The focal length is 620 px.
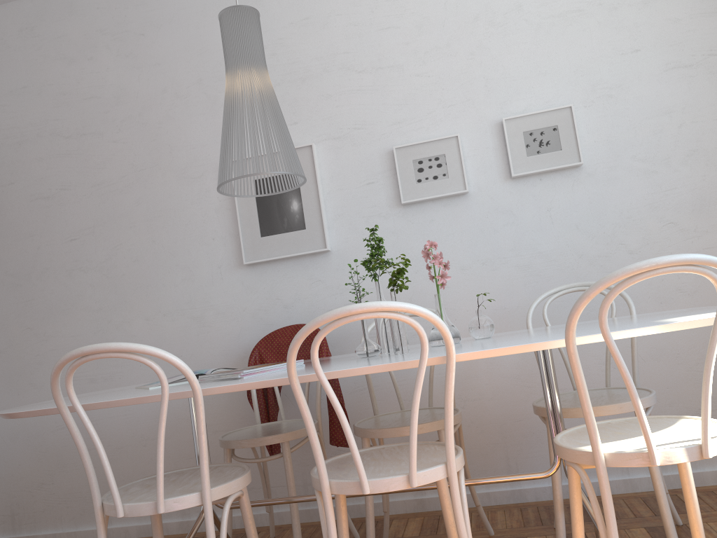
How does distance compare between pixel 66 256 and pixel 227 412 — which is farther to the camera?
pixel 66 256

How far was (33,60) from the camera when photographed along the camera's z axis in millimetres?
3355

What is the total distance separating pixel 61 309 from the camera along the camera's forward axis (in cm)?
325

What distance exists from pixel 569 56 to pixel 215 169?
177cm

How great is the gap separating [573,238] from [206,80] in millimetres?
1960

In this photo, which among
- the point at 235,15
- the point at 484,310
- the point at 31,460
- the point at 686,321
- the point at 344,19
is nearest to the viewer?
the point at 686,321

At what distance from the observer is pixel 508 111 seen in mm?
2863

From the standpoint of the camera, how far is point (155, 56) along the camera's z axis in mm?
3218

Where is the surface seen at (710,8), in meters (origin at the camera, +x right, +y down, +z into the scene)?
(1.54, -1.19, 2.72)

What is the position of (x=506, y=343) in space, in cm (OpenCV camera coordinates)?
(38, 16, 159)

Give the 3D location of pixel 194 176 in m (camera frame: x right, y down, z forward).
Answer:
(-0.83, -0.52, 3.14)

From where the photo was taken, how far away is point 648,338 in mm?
2701

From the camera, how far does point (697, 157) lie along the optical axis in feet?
8.86

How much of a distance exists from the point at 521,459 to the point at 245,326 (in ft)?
4.71

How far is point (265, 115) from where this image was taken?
213cm

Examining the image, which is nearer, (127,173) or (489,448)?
(489,448)

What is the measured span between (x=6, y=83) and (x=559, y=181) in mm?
2947

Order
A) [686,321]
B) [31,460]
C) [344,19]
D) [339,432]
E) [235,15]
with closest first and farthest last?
[686,321]
[235,15]
[339,432]
[344,19]
[31,460]

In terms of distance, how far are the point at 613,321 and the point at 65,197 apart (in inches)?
108

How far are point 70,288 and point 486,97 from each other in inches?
90.9

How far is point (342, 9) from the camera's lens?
304 cm

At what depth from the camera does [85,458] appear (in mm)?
1614

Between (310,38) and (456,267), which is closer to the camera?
(456,267)
